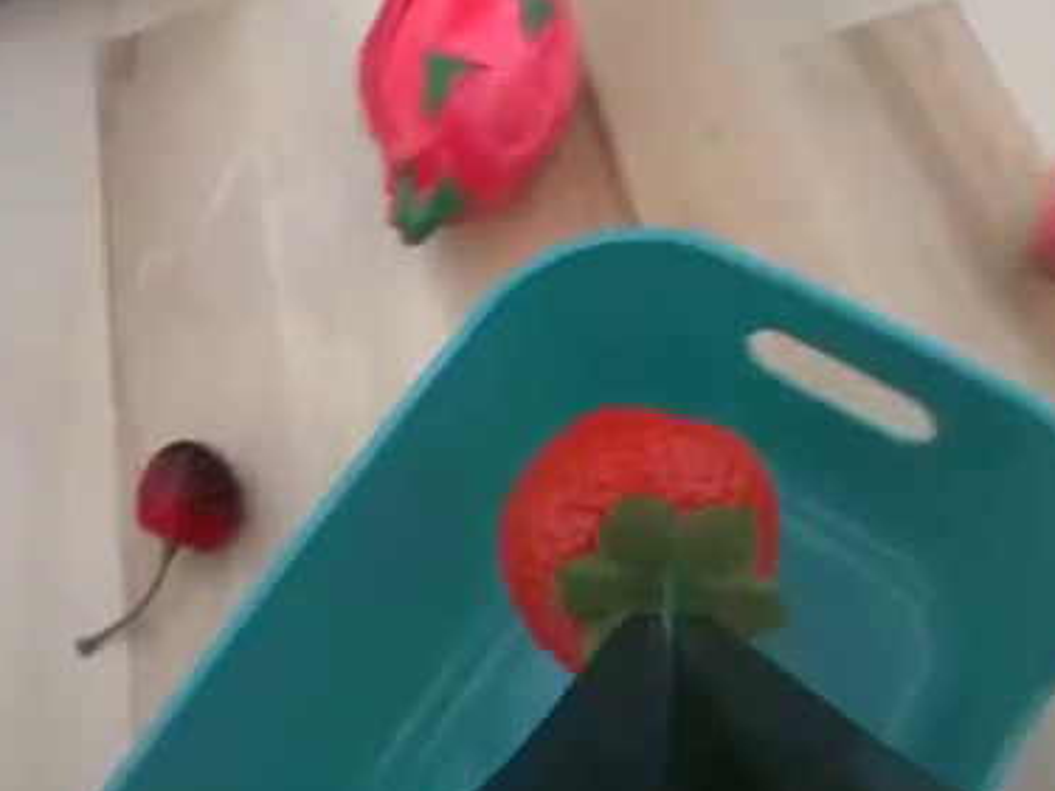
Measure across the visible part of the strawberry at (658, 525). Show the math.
True span ≈ 3.7 cm
Endpoints: (501, 554), (775, 505)
Span in the image = √((775 − 501)² + (554 − 505)²) = 278 px
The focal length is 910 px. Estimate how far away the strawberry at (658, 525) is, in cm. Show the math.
Depth = focal length × true span ÷ span in the image = 910 × 3.7 ÷ 278 = 12.1 cm
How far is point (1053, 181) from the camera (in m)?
0.206
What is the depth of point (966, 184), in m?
0.210
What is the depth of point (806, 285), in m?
0.140
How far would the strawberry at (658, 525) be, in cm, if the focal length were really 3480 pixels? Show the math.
Depth = focal length × true span ÷ span in the image = 3480 × 3.7 ÷ 278 = 46.3 cm
